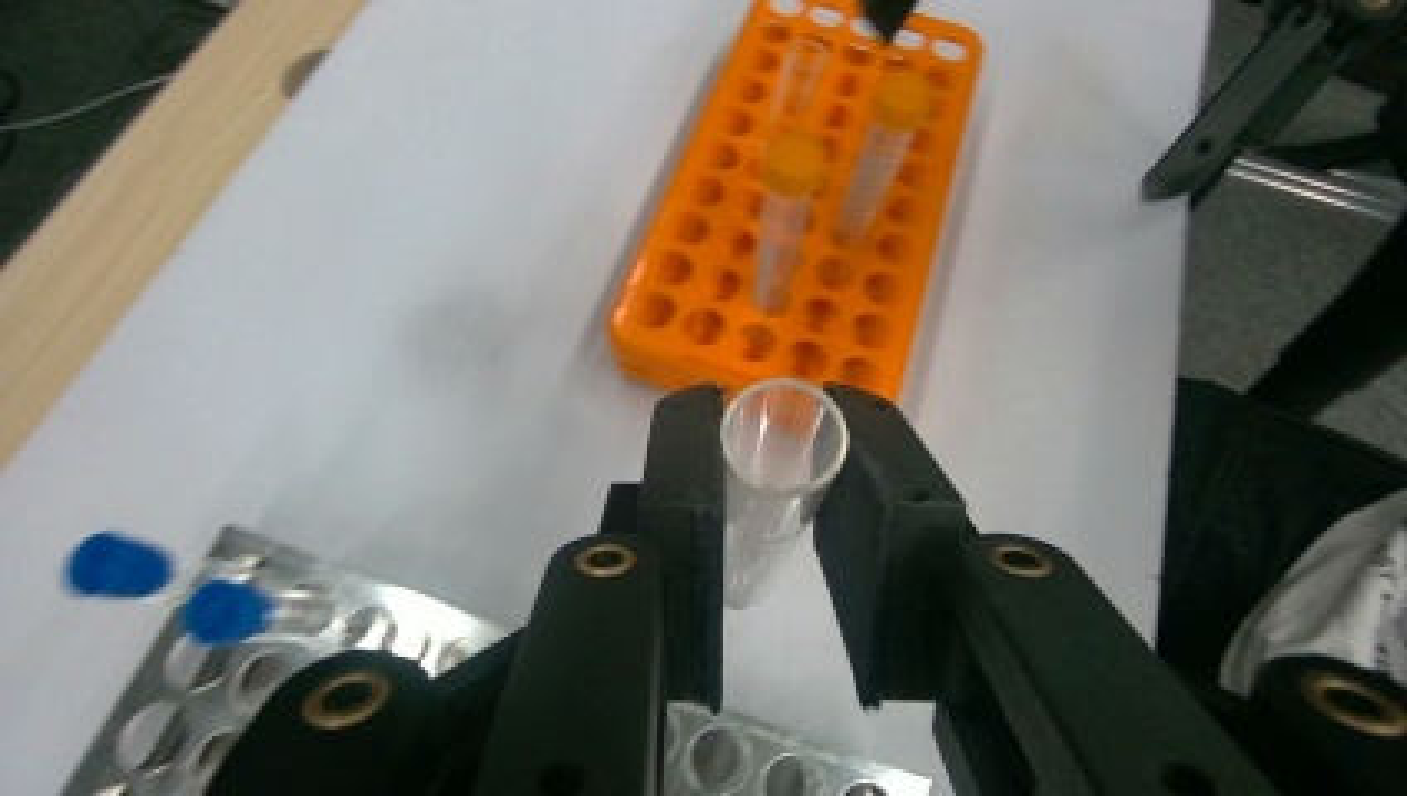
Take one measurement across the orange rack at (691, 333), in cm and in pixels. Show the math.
Real size ≈ 12.4 cm
Opposite edges: (676, 173), (937, 236)
Apparent size = √((937 − 676)² + (236 − 173)²) = 268 px
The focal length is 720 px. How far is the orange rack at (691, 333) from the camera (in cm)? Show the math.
Depth = focal length × real size / apparent size = 720 × 12.4 / 268 = 33.3 cm
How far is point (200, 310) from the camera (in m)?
0.355
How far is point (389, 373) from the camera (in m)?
0.345
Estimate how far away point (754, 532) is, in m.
0.104
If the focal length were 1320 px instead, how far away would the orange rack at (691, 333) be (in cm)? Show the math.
Depth = focal length × real size / apparent size = 1320 × 12.4 / 268 = 61.1 cm
